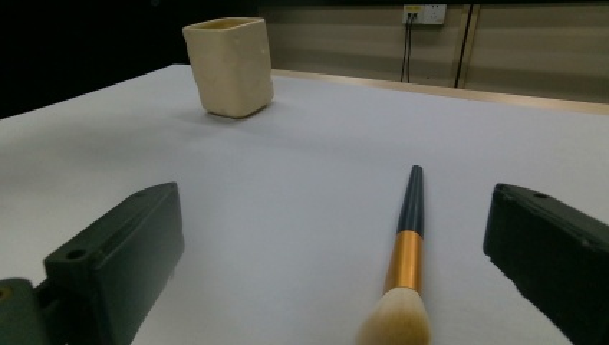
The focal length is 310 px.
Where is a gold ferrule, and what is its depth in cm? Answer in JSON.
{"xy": [407, 256], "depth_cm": 17.7}
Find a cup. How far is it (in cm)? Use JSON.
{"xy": [227, 40], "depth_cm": 34.4}
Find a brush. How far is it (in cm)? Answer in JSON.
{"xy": [397, 325], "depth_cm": 13.6}
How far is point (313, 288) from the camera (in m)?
0.183
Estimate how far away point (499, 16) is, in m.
1.200
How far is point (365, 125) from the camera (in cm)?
36.0
